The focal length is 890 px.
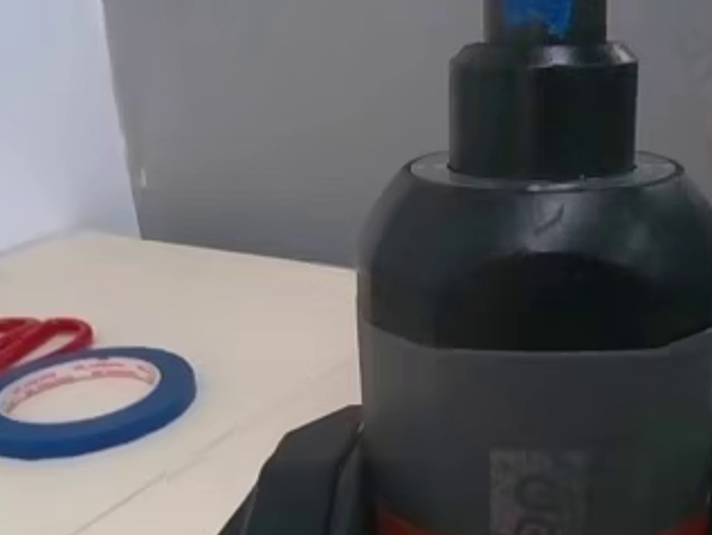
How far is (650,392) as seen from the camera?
0.224 feet

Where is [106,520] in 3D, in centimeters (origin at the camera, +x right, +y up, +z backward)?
(-9.5, -9.8, -34.5)

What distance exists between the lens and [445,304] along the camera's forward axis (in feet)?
0.231

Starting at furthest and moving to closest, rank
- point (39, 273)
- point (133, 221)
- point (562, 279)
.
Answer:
point (133, 221) → point (39, 273) → point (562, 279)

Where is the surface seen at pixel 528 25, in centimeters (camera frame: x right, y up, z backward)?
(1.4, 2.0, -7.3)

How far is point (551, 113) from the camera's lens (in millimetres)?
72

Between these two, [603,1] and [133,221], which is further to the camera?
[133,221]

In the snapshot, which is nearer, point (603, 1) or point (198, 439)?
point (603, 1)

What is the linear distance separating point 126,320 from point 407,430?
0.511 meters

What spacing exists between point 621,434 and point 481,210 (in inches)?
0.83

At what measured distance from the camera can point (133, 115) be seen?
0.810 metres

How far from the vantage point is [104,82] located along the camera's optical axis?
801 millimetres

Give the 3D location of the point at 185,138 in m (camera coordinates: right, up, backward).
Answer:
(-0.144, 0.109, -0.793)

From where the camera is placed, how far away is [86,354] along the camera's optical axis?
1.609 ft

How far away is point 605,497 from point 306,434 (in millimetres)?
30

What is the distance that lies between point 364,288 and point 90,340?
1.558 ft

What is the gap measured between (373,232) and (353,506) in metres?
0.024

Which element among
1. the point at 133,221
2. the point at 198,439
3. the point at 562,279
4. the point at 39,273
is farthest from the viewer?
the point at 133,221

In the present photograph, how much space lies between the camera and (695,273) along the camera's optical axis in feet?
0.227

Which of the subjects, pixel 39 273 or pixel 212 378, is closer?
pixel 212 378

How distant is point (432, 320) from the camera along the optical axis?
7.1cm

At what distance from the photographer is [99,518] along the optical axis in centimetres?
34.7
